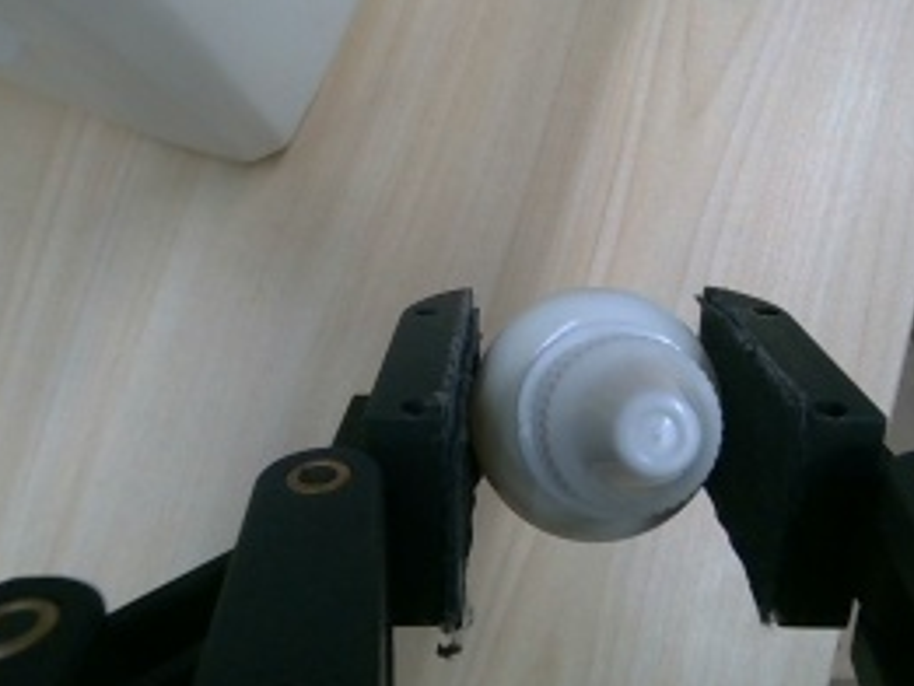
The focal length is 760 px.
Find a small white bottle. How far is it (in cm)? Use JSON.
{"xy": [593, 449], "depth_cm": 8.1}
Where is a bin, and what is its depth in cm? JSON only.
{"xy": [131, 1], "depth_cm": 11.0}
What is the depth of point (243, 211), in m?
0.194
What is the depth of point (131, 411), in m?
0.188
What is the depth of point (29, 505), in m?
0.185
